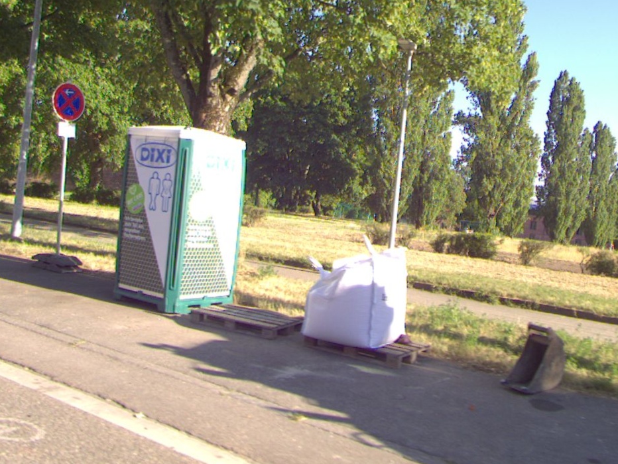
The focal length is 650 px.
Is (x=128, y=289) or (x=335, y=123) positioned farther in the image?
(x=335, y=123)

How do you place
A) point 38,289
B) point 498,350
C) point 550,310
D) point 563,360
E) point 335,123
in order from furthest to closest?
point 335,123 > point 550,310 > point 38,289 > point 498,350 > point 563,360

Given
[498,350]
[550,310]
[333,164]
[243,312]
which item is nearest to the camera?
[498,350]

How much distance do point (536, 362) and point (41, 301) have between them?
5966mm

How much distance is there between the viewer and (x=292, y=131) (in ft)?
196

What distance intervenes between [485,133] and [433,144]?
17.9m

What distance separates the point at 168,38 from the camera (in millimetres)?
11269

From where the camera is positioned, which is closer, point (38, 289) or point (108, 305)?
point (108, 305)

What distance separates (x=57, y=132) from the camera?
29.5m

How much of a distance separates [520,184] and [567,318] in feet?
228

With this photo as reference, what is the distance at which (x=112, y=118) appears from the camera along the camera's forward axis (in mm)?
28592

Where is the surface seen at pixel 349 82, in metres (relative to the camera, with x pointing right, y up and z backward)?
(1.06, 3.70, -16.74)

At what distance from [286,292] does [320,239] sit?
38.3 ft

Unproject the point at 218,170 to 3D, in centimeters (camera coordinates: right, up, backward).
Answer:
(-117, 77, -867)

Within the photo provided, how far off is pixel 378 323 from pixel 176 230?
2916mm

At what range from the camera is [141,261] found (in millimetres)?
8574

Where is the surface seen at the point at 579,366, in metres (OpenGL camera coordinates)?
(3.04, -1.45, -7.15)

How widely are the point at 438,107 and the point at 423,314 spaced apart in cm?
5306

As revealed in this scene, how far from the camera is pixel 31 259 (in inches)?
479

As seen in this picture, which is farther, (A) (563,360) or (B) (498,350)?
(B) (498,350)

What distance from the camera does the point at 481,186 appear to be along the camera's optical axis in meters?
75.5

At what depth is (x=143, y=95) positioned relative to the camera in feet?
45.6

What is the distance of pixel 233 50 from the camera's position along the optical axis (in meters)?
10.3
